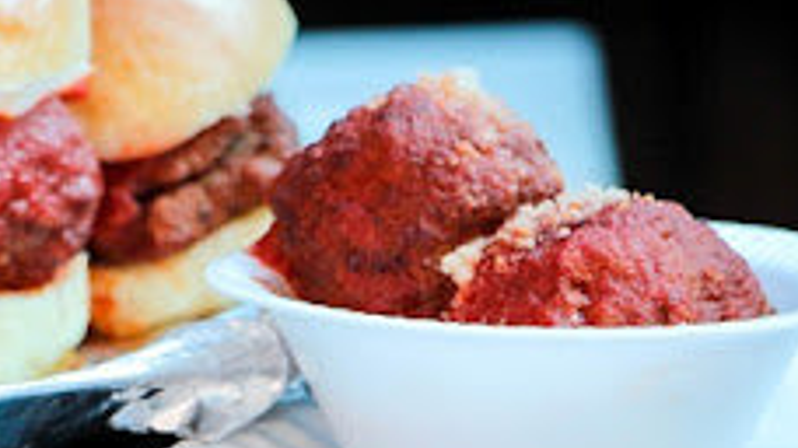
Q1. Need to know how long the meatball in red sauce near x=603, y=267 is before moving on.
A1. 51 millimetres.

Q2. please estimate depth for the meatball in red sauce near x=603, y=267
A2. 814 millimetres.

